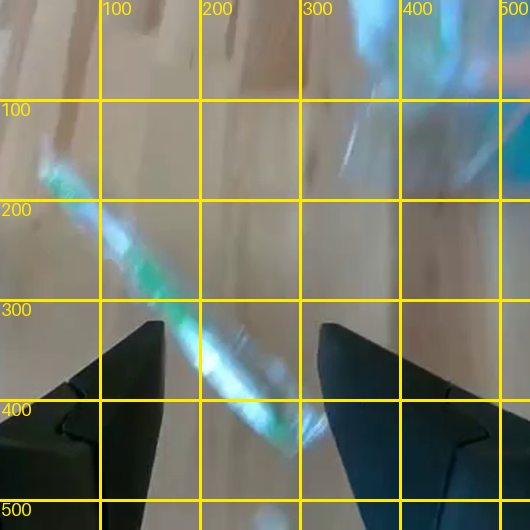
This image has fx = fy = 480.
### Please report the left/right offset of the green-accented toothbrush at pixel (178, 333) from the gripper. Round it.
Left: 2 centimeters

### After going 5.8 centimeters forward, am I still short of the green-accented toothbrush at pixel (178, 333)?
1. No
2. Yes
2.

